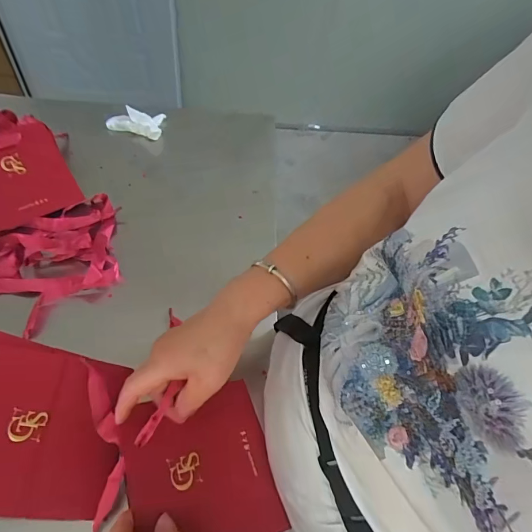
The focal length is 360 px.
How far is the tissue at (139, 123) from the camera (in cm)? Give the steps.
Opposite edges: (106, 120), (161, 134)
Actual size ≈ 10.8 cm
Apparent size = √((161 - 106)² + (134 - 120)²) = 57 px
Distance from the camera = focal length · actual size / apparent size = 360 · 10.8 / 57 = 68.2 cm
